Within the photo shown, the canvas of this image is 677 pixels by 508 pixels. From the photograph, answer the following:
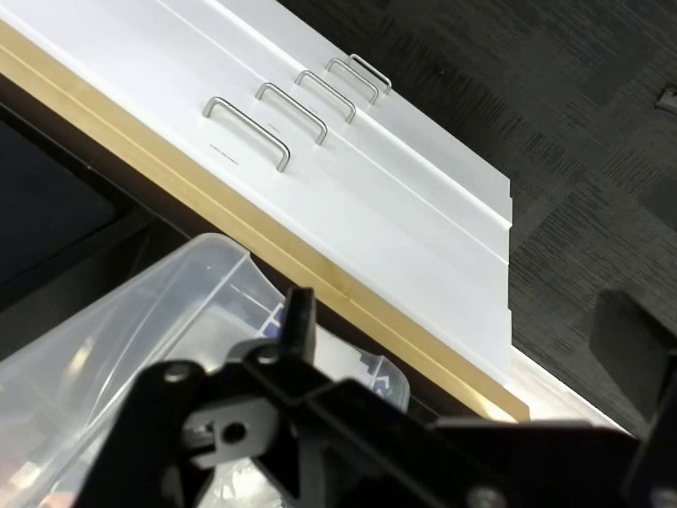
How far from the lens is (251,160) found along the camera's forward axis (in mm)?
572

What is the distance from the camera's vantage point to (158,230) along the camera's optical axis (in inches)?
18.20

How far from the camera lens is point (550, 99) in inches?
46.22

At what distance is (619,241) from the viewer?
4.140 ft

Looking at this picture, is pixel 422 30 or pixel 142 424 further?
pixel 422 30

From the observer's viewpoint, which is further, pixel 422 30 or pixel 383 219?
pixel 422 30

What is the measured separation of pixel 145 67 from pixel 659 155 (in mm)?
1103

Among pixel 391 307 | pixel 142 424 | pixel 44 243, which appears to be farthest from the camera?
pixel 391 307

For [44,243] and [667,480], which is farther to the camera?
[44,243]

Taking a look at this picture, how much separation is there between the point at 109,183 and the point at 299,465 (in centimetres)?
42.2

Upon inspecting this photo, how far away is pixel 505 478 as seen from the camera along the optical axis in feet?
0.241

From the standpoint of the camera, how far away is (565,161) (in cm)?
122.2

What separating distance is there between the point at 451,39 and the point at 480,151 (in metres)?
0.271

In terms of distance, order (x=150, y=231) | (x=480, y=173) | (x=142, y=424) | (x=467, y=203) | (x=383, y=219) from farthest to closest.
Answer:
1. (x=480, y=173)
2. (x=467, y=203)
3. (x=383, y=219)
4. (x=150, y=231)
5. (x=142, y=424)

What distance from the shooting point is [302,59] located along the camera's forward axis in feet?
3.059

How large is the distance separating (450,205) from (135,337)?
0.596m

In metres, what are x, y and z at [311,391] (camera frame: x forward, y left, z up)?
(0.098, 0.005, -0.026)

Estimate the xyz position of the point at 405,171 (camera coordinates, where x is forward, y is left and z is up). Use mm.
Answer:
(822, -107, 131)

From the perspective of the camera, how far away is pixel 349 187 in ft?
2.180

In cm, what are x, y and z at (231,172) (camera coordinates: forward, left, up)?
(53.4, 10.9, 8.3)

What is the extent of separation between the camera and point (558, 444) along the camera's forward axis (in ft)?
0.298

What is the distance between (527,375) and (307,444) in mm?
1495

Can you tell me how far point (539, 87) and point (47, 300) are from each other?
1.121 metres
